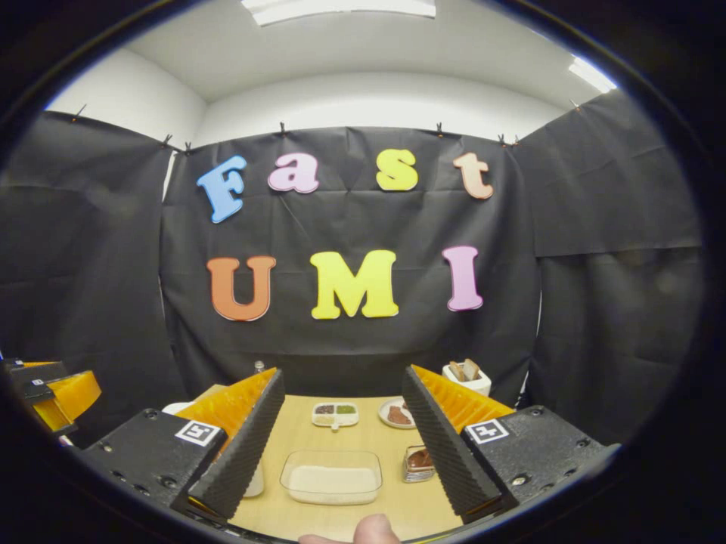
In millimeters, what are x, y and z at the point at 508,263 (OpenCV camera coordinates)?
(711, -52, 1026)

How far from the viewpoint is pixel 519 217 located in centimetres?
105.8

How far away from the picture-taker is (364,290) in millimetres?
982

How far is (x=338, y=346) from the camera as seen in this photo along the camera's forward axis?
36.63 inches

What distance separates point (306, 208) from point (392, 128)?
0.707 metres

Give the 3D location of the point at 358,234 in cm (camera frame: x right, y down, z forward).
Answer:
(-1.9, -17.8, 100.9)

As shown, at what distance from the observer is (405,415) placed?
2.179ft

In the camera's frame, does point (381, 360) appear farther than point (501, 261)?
No

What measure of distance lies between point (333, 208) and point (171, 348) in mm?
1027

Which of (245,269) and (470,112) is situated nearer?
(245,269)

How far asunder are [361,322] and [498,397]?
0.875 metres

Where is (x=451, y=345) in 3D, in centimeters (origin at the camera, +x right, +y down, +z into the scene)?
(38.8, 35.7, 95.9)

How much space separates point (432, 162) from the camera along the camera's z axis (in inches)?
42.73

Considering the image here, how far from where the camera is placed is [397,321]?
3.158ft

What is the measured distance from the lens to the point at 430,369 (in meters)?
0.941

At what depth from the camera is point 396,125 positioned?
1.244m

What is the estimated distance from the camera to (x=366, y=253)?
1.004 m

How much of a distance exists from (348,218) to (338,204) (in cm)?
8.6

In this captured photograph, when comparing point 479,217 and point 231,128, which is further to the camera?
point 231,128

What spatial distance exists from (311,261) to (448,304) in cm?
61.1

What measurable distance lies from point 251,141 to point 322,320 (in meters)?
1.072
